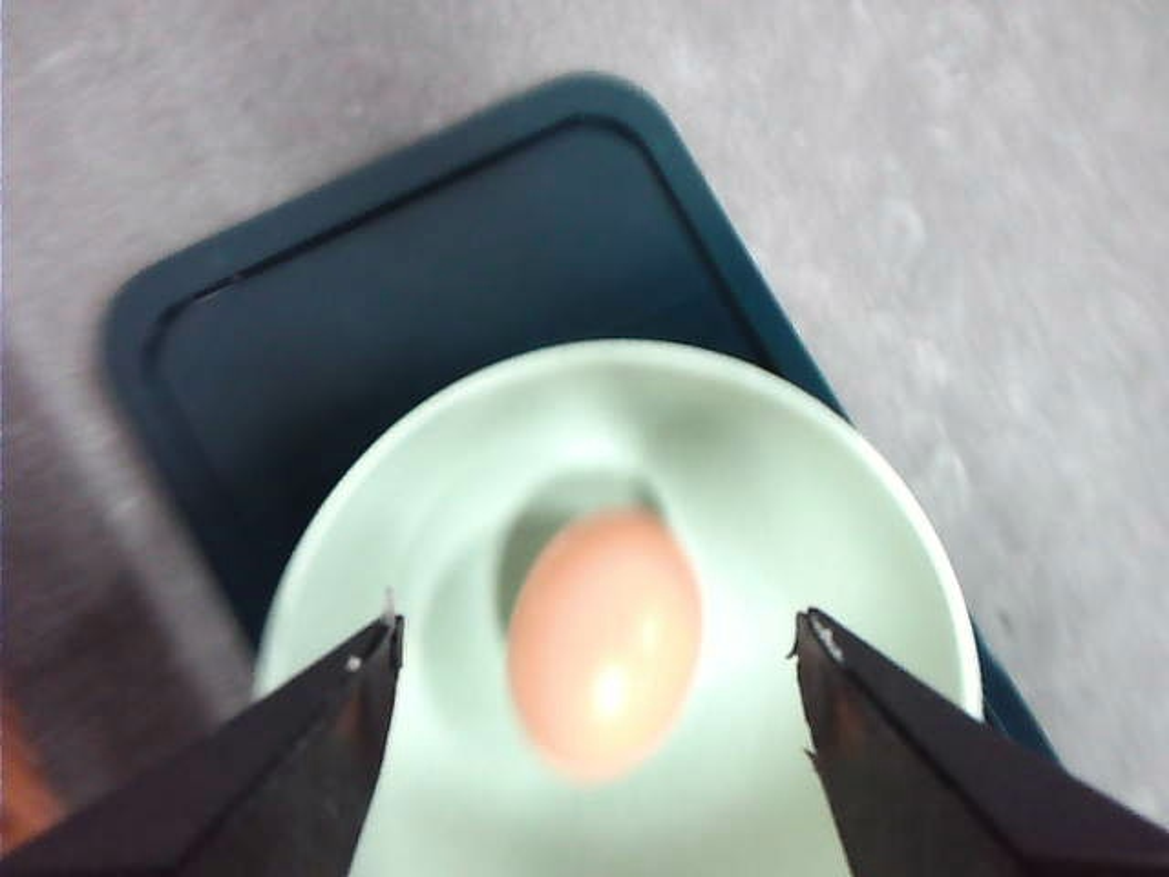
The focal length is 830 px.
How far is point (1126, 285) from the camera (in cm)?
24.8
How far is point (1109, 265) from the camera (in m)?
0.248
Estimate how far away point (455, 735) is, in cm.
20.8
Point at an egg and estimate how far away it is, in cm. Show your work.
Location: (607, 616)
Endpoints: (508, 645), (698, 645)
Size in pixels = 698 - 508 = 190 px
Real size ≈ 4.6 cm
Depth = focal length · real size / size in pixels = 830 · 4.6 / 190 = 20.1 cm
